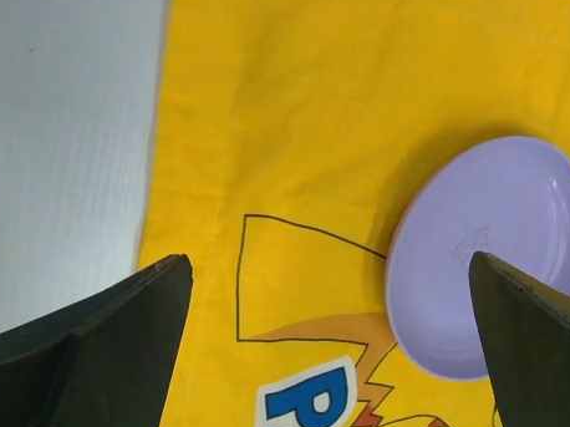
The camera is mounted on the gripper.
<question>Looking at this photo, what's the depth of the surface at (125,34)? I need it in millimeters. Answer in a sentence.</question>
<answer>Measured from the camera, the surface at (125,34) is 265 mm away.</answer>
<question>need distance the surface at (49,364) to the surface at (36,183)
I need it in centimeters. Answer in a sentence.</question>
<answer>The distance separating the surface at (49,364) and the surface at (36,183) is roughly 22 cm.</answer>
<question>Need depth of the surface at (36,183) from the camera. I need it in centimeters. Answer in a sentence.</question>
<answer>The surface at (36,183) is at a depth of 27 cm.</answer>
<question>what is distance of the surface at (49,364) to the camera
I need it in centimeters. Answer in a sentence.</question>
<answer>Relative to the camera, the surface at (49,364) sits at a depth of 8 cm.</answer>
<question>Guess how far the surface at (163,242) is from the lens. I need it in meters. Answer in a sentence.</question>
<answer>The estimated depth of the surface at (163,242) from the camera is 0.30 m.</answer>
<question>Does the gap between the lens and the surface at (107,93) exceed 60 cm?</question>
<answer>no</answer>
